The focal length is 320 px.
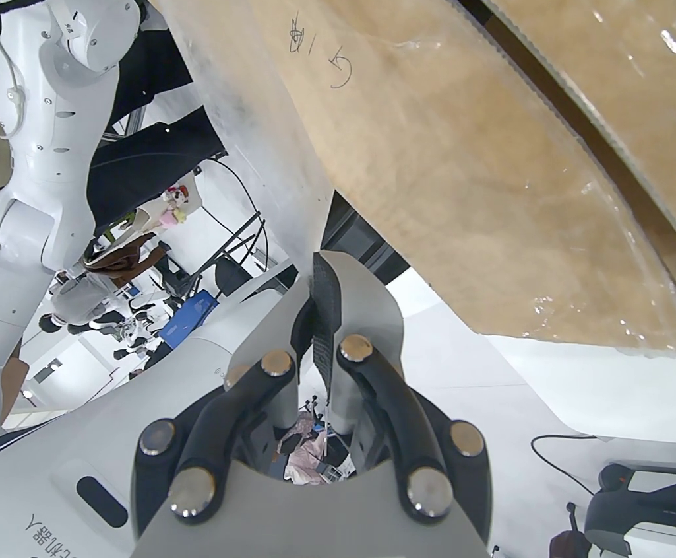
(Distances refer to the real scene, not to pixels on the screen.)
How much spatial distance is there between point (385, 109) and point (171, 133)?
808 millimetres

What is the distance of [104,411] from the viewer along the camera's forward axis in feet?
1.264

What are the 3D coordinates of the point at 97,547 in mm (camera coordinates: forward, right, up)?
(302, -241, -270)

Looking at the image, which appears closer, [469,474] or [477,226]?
[469,474]

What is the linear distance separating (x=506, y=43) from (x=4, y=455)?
52.1 cm

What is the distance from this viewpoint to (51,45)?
22.8 centimetres

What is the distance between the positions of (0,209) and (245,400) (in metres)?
0.512

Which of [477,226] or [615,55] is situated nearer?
[615,55]

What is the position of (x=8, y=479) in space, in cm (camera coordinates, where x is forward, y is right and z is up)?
(29.4, -33.5, -20.6)

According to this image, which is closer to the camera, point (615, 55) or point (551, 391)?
point (615, 55)

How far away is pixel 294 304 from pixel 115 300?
189.0 cm

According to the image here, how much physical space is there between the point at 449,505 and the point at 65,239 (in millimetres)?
523

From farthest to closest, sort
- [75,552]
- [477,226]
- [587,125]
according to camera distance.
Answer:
1. [75,552]
2. [477,226]
3. [587,125]

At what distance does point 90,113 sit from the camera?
0.302 meters

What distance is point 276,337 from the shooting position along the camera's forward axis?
3.74 inches

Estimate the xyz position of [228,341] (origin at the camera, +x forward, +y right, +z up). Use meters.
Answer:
(0.523, -0.184, -0.107)

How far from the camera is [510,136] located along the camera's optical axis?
9.8 cm

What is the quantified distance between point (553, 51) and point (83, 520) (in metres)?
0.491

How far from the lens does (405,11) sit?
0.089 meters

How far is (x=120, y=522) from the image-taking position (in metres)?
0.327

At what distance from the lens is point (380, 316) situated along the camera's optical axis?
0.094 m

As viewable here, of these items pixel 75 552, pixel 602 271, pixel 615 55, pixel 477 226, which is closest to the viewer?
pixel 615 55

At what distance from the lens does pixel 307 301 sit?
110 mm
